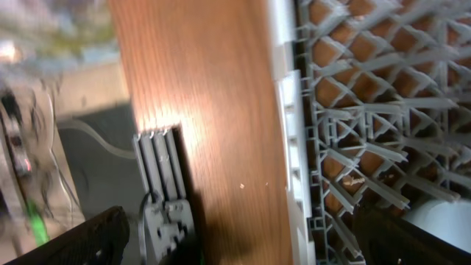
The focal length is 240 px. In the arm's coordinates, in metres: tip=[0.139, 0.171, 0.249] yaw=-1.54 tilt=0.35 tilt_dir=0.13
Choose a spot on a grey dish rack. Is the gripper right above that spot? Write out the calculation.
Grey dish rack: pixel (401, 122)
Spot straight below the gripper: (243, 136)
Error right in the picture ≈ 0.218 m
Error up in the picture ≈ 0.025 m
Picture right, in the arm's axes = (cos(yaw), sin(yaw)) = (cos(-1.54), sin(-1.54)) = (0.031, -1.000)
Picture up, in the arm's axes = (-sin(yaw), cos(yaw)) = (1.000, 0.031)
Move = error right × picture right + error up × picture up = 0.218 × (0.031, -1.000) + 0.025 × (1.000, 0.031) = (0.032, -0.217) m
New position = tip + move = (0.139, 0.171) + (0.032, -0.217) = (0.171, -0.046) m
Length of the move = √(0.032² + (-0.217)²) = 0.219 m
Lined up (within 0.02 m)? 0.219 ≥ 0.02, so no
